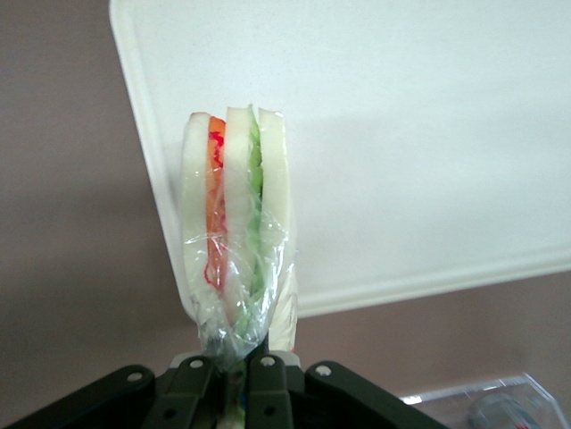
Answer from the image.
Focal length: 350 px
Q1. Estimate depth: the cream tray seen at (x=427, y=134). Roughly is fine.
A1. Approx. 28cm.

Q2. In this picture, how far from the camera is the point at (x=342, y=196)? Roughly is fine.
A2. Approx. 29cm.

